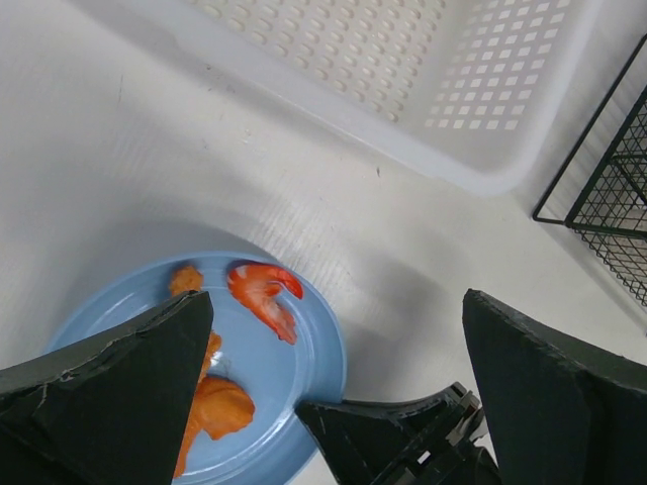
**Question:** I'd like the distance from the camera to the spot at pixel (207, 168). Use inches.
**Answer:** about 12 inches

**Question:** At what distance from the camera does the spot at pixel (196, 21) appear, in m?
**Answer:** about 0.19 meters

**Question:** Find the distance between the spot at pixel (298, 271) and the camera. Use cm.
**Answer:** about 33 centimeters

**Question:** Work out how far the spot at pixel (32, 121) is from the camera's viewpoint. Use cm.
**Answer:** about 26 centimeters

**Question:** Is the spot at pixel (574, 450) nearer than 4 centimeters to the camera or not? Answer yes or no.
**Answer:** no

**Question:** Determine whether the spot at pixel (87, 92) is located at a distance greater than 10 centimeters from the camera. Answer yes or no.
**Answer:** yes

